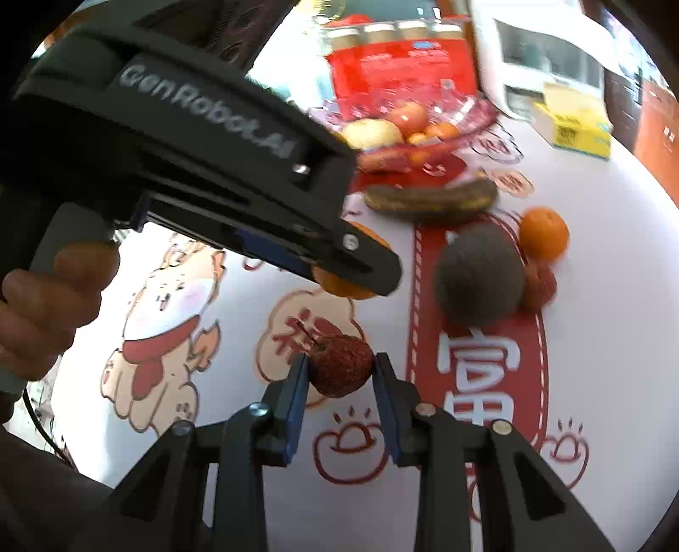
Length of the straight line joining the lychee located at 341,364 and the spot at pixel 316,429? roughly 2.4 inches
From the camera, how far is the spot at pixel 295,410? roughly 3.2 inches
Let me know the depth of the lychee located at 341,364. roughly 4.3 inches
Depth estimate for the spot at pixel 312,482, please. roughly 4.8 inches
what's the real distance the spot at pixel 325,483 to the spot at pixel 231,271 roughly 8.2 inches
